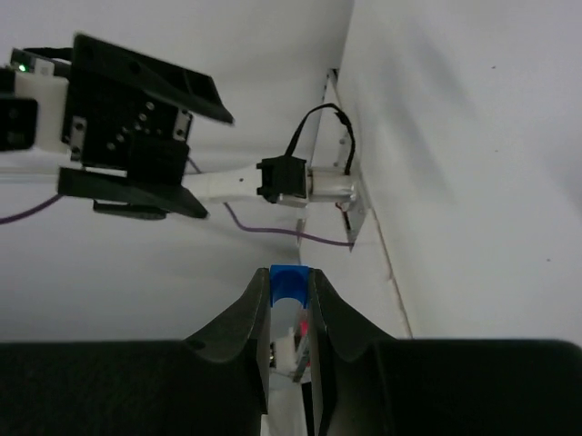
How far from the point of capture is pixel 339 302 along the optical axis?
0.101 m

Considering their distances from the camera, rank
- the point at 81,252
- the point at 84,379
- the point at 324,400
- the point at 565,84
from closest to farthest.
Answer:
the point at 84,379
the point at 324,400
the point at 565,84
the point at 81,252

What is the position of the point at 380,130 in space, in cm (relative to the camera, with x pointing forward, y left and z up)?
(53.9, -12.5, 13.9)

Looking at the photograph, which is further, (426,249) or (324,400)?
(426,249)

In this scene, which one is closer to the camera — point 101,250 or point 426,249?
point 426,249

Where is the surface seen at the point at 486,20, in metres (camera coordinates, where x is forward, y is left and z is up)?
(0.302, -0.162, 0.173)

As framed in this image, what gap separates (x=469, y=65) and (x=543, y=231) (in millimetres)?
171

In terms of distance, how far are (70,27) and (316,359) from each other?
920mm

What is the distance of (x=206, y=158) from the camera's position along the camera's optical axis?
1.026m

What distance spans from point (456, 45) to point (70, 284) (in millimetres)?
1474

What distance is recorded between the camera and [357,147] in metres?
0.643

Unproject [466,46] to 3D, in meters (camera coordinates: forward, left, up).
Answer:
(0.329, -0.157, 0.163)

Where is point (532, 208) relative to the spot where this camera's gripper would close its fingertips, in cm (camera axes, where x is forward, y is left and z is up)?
(10.7, -17.2, 3.2)

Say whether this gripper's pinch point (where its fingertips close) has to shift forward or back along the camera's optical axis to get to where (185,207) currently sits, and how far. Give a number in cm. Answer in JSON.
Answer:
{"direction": "forward", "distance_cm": 13.2}

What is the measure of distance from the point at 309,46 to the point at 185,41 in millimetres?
276

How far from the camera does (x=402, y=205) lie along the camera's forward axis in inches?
18.43

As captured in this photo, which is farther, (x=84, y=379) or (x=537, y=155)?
(x=537, y=155)

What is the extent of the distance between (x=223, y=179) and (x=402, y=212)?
322 mm

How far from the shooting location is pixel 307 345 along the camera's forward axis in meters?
1.019

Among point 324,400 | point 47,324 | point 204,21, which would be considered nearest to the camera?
point 324,400

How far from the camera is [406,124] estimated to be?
45.1 centimetres

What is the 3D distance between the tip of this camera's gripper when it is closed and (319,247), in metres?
0.800

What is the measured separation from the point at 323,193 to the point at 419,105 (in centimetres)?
25.3

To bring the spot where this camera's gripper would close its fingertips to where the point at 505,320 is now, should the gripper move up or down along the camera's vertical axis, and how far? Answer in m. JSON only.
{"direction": "down", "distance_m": 0.057}

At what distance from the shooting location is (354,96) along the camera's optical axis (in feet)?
2.187

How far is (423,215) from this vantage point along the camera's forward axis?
413 millimetres

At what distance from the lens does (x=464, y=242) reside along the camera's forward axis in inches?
13.26
